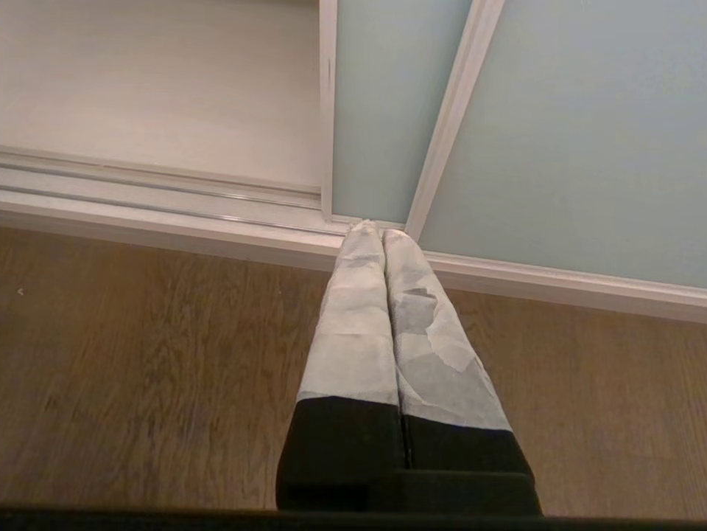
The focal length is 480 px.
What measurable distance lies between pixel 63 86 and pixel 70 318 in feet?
1.309

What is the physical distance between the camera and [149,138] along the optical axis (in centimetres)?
75.1

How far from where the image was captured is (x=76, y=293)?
71.1 centimetres

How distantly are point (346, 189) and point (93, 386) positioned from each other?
1.481ft

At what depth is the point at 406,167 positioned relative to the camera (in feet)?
1.920

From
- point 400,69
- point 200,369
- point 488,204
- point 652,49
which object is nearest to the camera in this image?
point 652,49

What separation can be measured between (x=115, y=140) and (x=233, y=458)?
0.523m

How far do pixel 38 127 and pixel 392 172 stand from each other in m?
0.587

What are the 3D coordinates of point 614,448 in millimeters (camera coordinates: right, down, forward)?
(368, 257, 678)

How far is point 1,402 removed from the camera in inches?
24.95

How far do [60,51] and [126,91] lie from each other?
160 mm

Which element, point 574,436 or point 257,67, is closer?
point 574,436

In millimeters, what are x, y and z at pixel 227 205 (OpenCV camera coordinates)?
(-194, -92, 719)

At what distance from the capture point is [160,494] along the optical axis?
0.602m

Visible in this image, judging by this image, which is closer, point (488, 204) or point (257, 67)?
point (488, 204)

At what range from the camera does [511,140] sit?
479 millimetres

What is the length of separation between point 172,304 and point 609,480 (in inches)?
26.49

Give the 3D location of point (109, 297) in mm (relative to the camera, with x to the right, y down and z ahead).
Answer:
(-375, 49, 711)

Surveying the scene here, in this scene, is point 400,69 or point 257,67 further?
point 257,67

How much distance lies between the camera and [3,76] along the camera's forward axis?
2.573 feet

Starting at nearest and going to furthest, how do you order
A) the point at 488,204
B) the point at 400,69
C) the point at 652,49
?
the point at 652,49 → the point at 400,69 → the point at 488,204

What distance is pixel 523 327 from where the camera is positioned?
2.438 feet

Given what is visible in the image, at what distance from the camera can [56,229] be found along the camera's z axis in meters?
0.744
